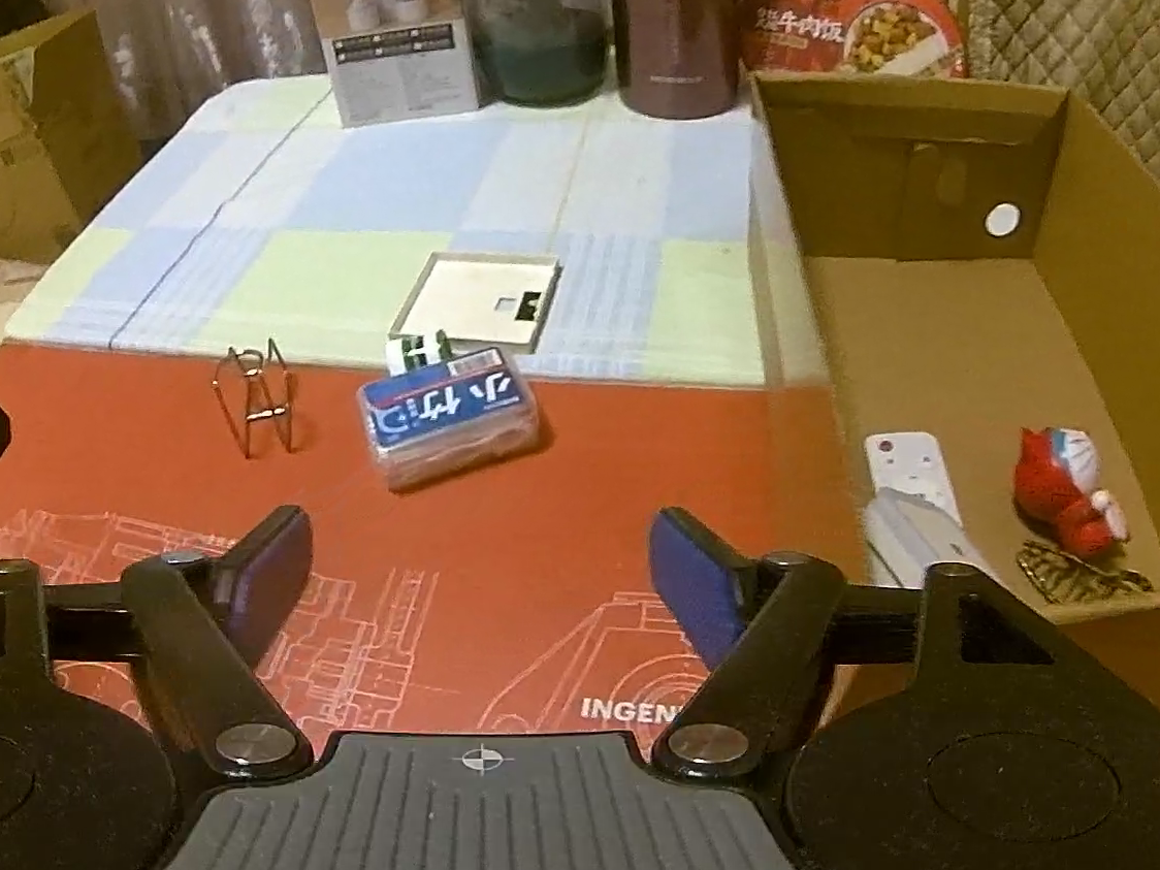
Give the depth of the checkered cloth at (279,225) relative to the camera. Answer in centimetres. 59.0
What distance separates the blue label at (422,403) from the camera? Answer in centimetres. 38.4
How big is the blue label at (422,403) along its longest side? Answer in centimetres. 7.5
